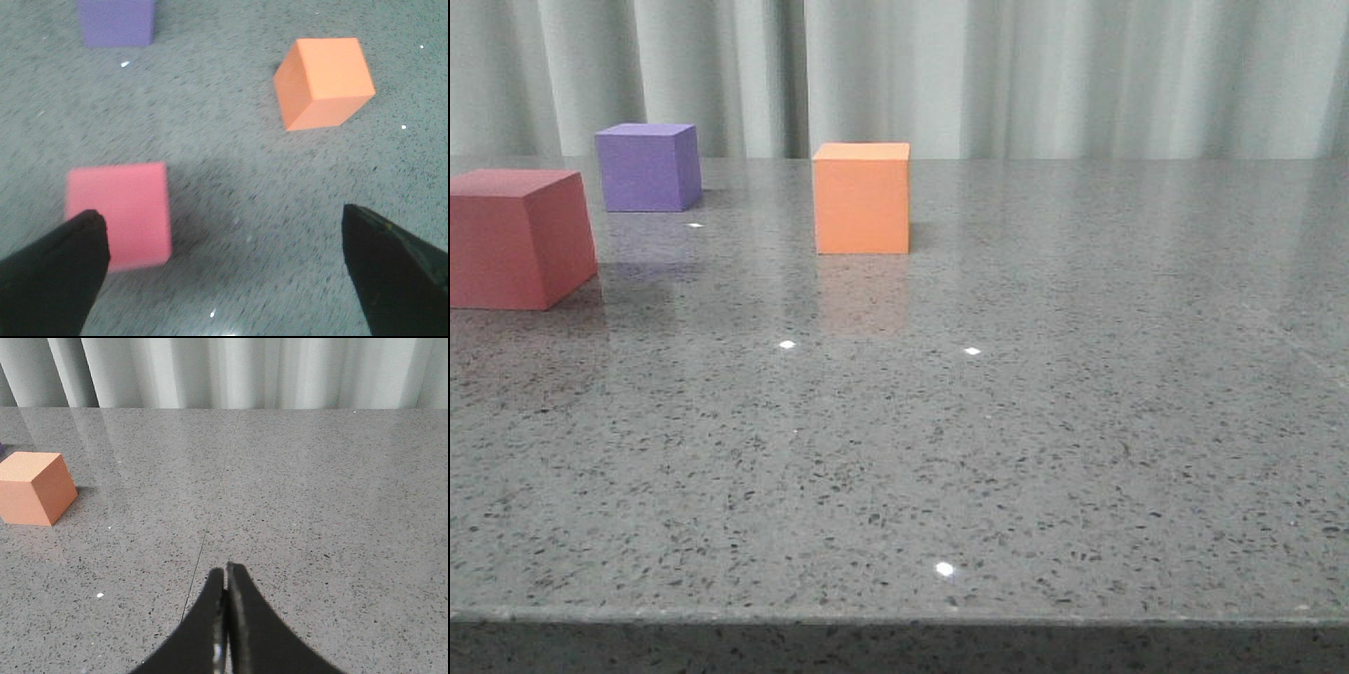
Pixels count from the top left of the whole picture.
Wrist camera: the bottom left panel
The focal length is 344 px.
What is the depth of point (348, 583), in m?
0.306
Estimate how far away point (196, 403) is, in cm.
66.6
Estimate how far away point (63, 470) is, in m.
0.407
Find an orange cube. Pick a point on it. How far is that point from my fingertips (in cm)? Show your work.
Where the fingertips would meet: pixel (230, 592), depth ≈ 11.7 cm
Orange cube: pixel (34, 486), depth ≈ 36.3 cm
Forward = object depth - fingertip depth = 36.3 - 11.7 = 24.6 cm
Right of the fingertips ≈ -19.8 cm
Down from the fingertips ≈ -4.4 cm
Straight-line distance = √(forward² + right² + down²) = √(24.6² + (-19.8)² + (-4.4)²) = 31.9 cm
